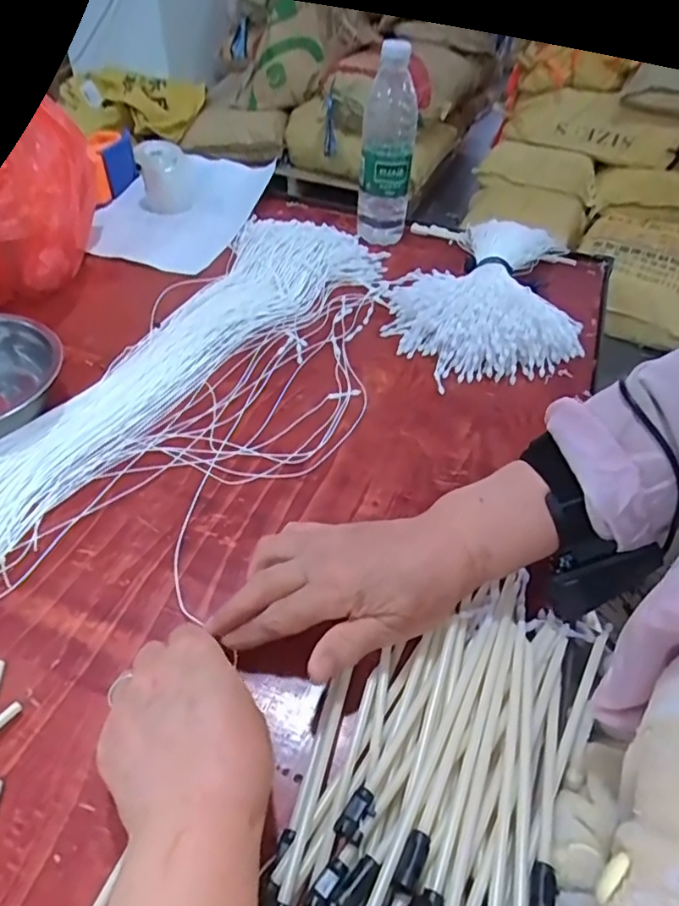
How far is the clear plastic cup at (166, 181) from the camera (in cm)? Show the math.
Opposite edges: (163, 140), (163, 214)
Real size: about 10.4 cm
Size in pixels = 214 - 140 = 74 px
Focal length: about 580 px
Distance from the camera = focal length * real size / size in pixels = 580 * 10.4 / 74 = 81.5 cm
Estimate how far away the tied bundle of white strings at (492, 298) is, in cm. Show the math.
Opposite edges: (380, 330), (582, 330)
Real size: about 22.2 cm
Size in pixels = 582 - 380 = 202 px
Distance from the camera = focal length * real size / size in pixels = 580 * 22.2 / 202 = 63.7 cm
